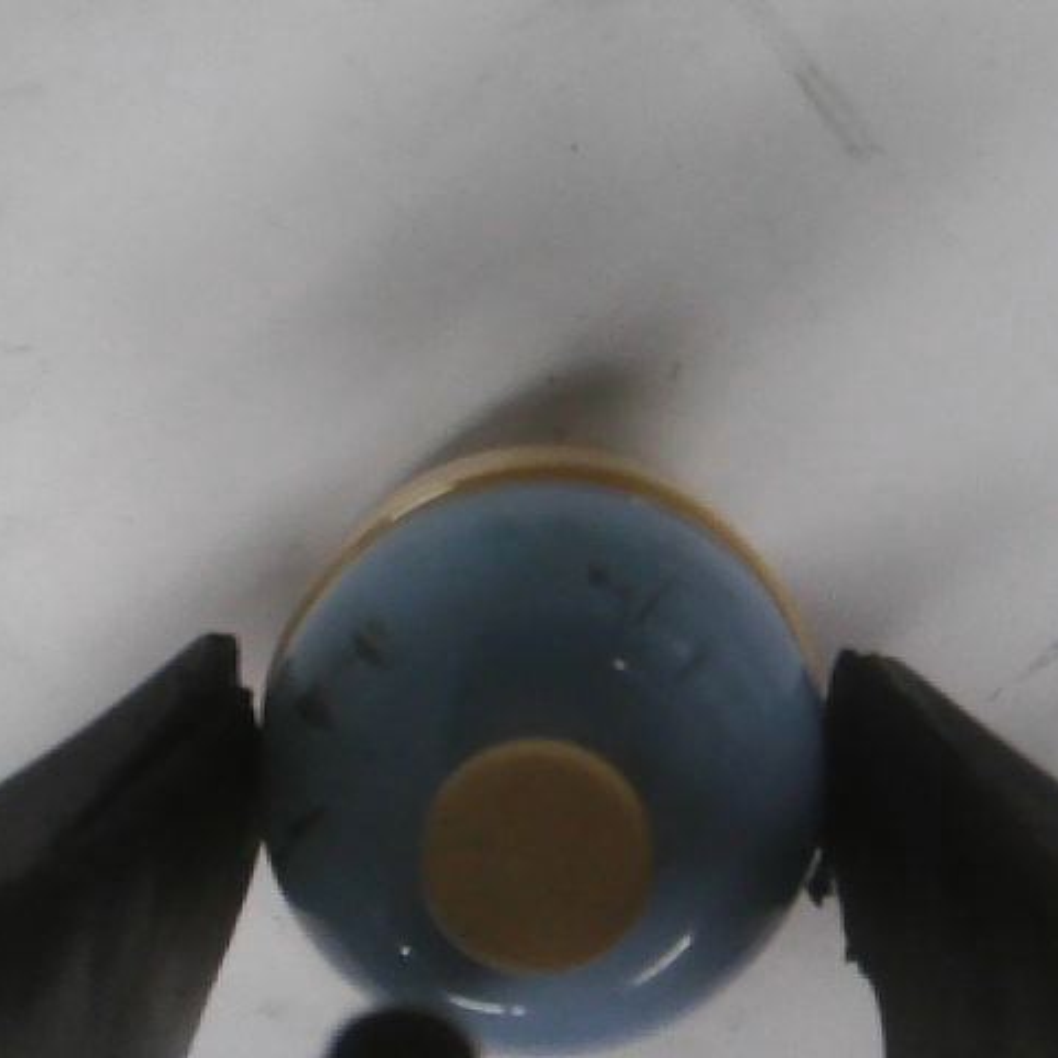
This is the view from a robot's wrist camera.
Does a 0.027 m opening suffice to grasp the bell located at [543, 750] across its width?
No.
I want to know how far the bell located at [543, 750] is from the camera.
3.6 in.
